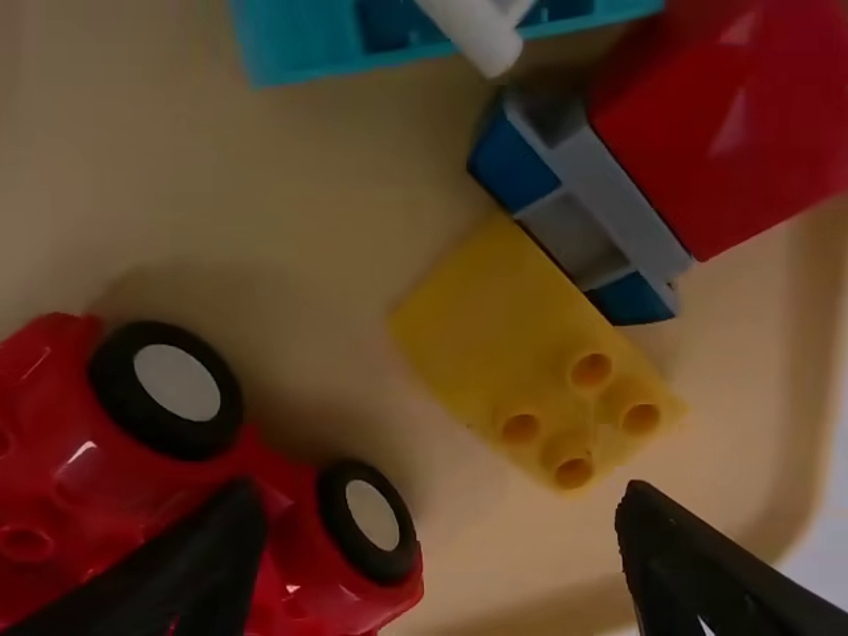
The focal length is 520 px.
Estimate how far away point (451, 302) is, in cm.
9.8
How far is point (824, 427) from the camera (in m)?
0.129
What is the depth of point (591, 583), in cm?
15.2
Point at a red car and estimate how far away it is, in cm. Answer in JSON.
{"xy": [80, 509], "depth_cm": 7.6}
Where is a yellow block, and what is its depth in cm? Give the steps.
Pixel: (510, 350)
Edge pixels: (433, 269), (623, 461)
Apparent span = √((623 - 433)² + (461 - 269)²) = 270 px
Real span ≈ 5.2 cm
Distance from the camera = focal length · real span / apparent span = 520 · 5.2 / 270 = 10.0 cm
